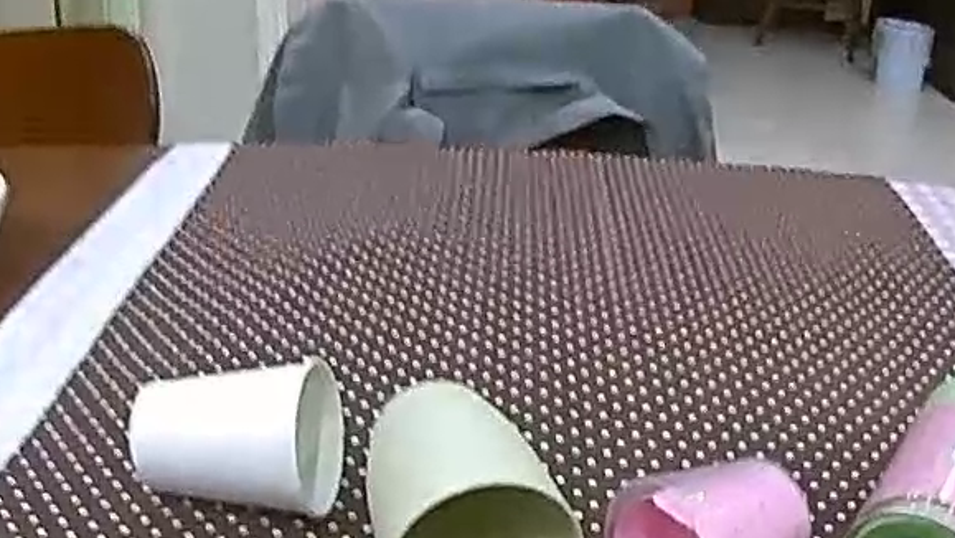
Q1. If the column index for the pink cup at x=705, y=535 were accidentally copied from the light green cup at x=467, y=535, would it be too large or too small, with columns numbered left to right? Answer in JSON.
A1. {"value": "too small"}

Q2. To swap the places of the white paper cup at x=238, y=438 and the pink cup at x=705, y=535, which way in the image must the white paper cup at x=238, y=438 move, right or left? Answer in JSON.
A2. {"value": "right"}

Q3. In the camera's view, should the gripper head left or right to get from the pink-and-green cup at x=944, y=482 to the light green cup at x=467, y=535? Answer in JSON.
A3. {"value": "left"}

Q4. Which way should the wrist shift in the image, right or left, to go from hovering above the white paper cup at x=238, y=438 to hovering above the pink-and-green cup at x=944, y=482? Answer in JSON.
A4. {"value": "right"}

